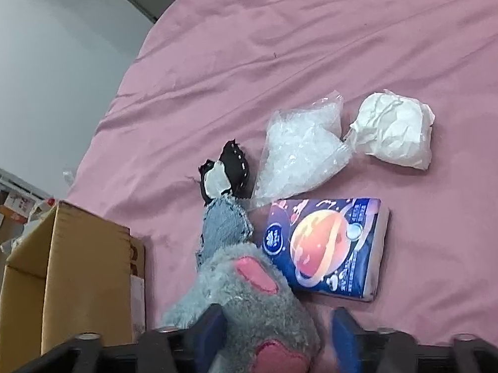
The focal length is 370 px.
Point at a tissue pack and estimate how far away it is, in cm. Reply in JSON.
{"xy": [325, 245], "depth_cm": 19.3}
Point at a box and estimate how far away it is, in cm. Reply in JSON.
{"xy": [73, 276], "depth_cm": 25.1}
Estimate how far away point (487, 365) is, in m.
0.076
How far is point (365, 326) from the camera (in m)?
0.182
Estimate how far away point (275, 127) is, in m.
0.246
